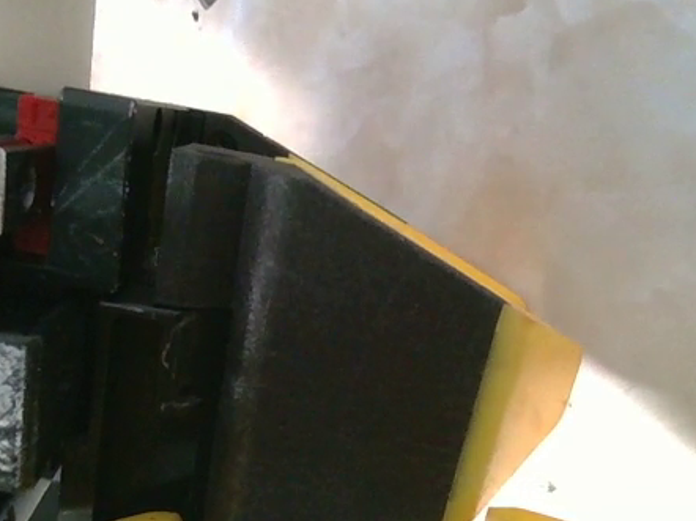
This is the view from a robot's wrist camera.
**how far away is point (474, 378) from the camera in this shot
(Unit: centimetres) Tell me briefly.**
Close to 8.3 cm.

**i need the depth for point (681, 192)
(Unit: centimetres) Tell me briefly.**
Depth: 11.7 cm.

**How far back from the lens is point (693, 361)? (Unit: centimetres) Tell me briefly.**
About 11.3 cm from the camera.

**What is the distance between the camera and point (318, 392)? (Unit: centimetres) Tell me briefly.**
Close to 7.9 cm.

